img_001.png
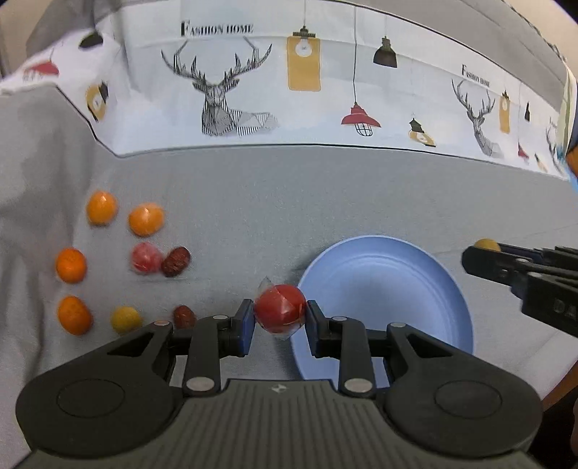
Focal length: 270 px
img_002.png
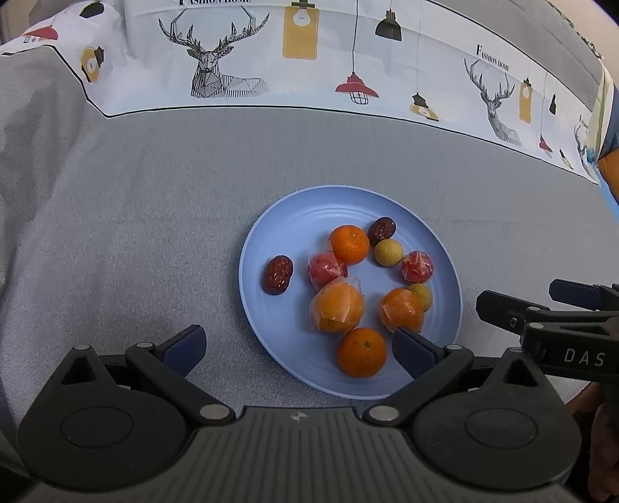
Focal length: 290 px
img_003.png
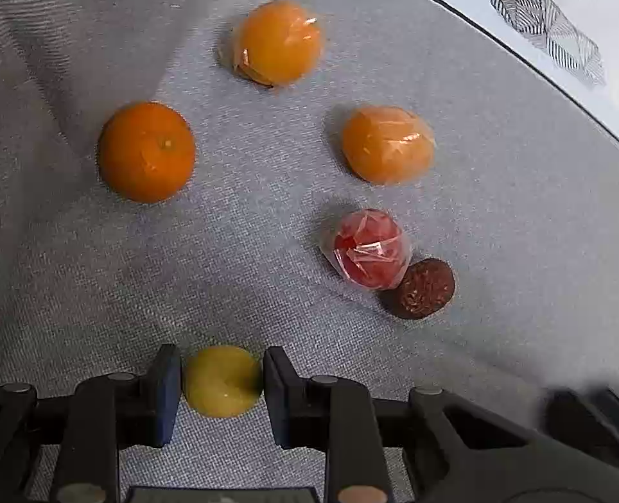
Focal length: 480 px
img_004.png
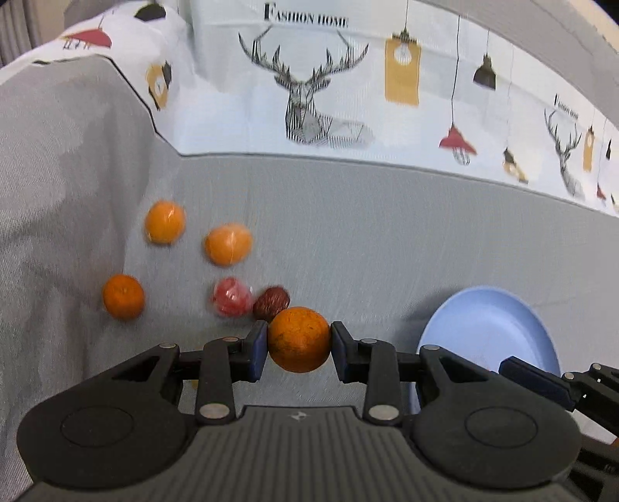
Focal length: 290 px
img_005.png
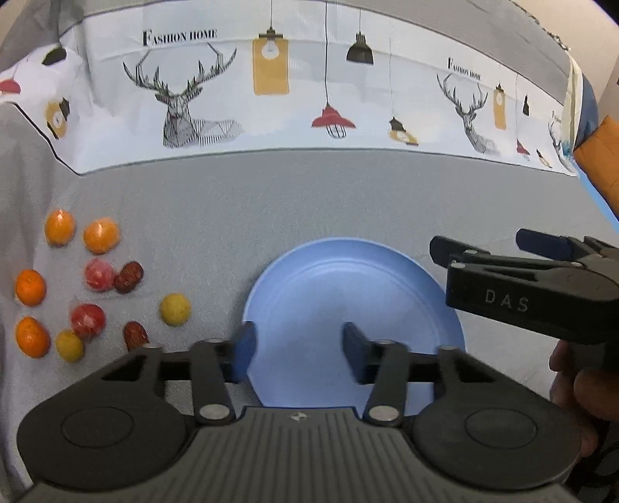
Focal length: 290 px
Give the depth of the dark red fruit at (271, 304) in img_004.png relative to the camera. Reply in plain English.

Measured from the camera, the dark red fruit at (271, 304) in img_004.png is 22 cm away.

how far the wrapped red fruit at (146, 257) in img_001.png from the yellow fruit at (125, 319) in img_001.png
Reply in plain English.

The yellow fruit at (125, 319) in img_001.png lies at a distance from the wrapped red fruit at (146, 257) in img_001.png of about 6 cm.

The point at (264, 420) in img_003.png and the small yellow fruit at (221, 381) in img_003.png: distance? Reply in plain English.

The real-world distance between the point at (264, 420) in img_003.png and the small yellow fruit at (221, 381) in img_003.png is approximately 4 cm.

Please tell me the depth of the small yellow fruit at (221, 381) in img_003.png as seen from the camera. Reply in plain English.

As far as I can tell, the small yellow fruit at (221, 381) in img_003.png is 14 cm from the camera.

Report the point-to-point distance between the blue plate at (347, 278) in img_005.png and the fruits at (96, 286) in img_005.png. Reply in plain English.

The distance of the blue plate at (347, 278) in img_005.png from the fruits at (96, 286) in img_005.png is about 24 cm.

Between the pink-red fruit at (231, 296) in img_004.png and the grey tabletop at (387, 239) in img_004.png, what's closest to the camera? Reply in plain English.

Weighing the pink-red fruit at (231, 296) in img_004.png against the grey tabletop at (387, 239) in img_004.png for camera distance, the nearer is the pink-red fruit.

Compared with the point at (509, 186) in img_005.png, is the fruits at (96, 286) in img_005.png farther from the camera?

nope

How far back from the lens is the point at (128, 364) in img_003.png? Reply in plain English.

In camera coordinates, the point at (128, 364) in img_003.png has a depth of 16 cm.

